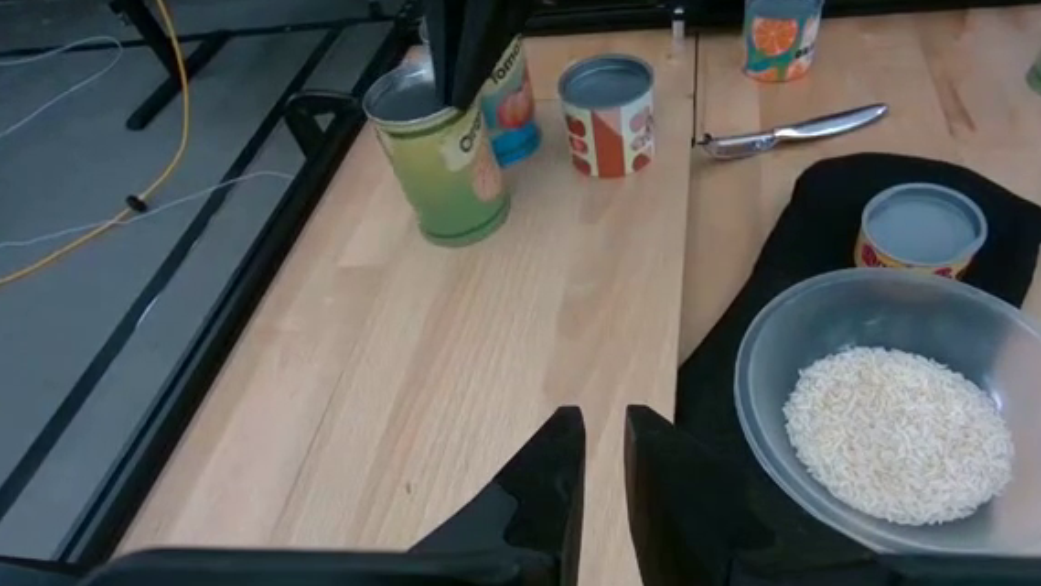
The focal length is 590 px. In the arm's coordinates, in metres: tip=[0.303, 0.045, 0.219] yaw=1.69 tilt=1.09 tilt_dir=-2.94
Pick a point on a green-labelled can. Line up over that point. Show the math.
Green-labelled can: pixel (441, 154)
Going straight down, the gripper lands: below the image
Error right in the image ≈ -0.086 m
Error up in the image ≈ 0.251 m
Image right, in the arm's axes = (cos(yaw), sin(yaw)) = (cos(1.69), sin(1.69)) = (-0.119, 0.993)
Image up, in the arm's axes = (-sin(yaw), cos(yaw)) = (-0.993, -0.119)
Move = error right · image right + error up · image up = -0.086 · (-0.119, 0.993) + 0.251 · (-0.993, -0.119) = (-0.239, -0.115) m
New position = tip + move = (0.303, 0.045) + (-0.239, -0.115) = (0.064, -0.070) m
Length of the move = √((-0.239)² + (-0.115)²) = 0.265 m
Lined up to begin with (within 0.02 m)? 0.265 ≥ 0.02, so no
